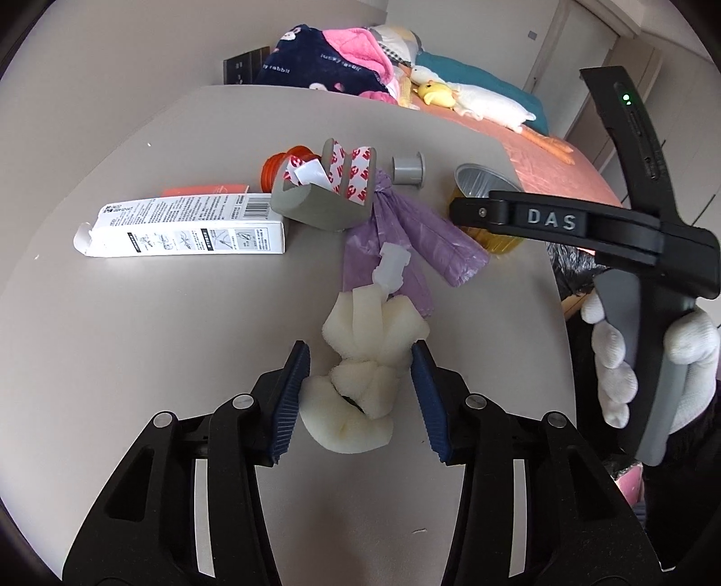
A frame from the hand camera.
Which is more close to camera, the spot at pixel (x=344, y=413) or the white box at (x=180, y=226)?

The spot at pixel (x=344, y=413).

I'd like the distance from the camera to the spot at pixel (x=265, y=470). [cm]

I'd estimate 9.9 cm.

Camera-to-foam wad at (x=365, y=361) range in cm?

11.0 cm from the camera.

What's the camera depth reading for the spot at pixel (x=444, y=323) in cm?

15.8 cm.

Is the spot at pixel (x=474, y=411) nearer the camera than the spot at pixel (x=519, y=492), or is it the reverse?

The spot at pixel (x=474, y=411), it seems.

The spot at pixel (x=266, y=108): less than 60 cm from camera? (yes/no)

yes

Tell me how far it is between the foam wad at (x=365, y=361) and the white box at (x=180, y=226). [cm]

My estimate is 12.6 cm.

